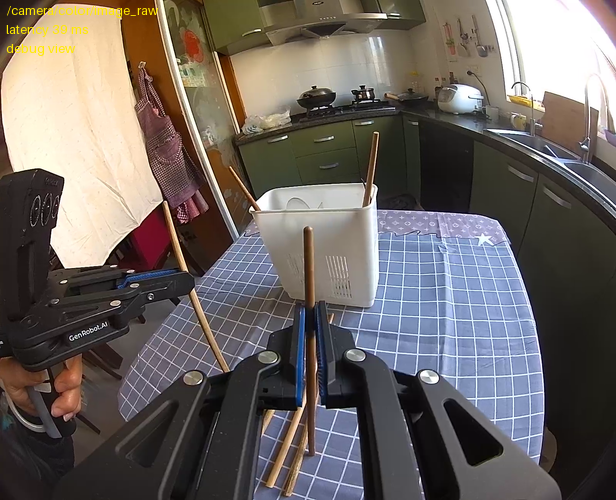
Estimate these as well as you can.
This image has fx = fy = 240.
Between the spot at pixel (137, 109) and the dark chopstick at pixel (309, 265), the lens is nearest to the dark chopstick at pixel (309, 265).
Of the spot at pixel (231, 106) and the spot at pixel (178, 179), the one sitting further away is the spot at pixel (231, 106).
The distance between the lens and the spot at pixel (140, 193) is 0.966 m.
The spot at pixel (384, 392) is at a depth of 0.061 m.
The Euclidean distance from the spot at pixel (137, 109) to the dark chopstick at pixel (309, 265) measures 1.473 m.
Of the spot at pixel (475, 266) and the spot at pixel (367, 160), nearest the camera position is the spot at pixel (475, 266).
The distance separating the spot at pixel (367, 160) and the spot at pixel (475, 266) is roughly 1.591 m.
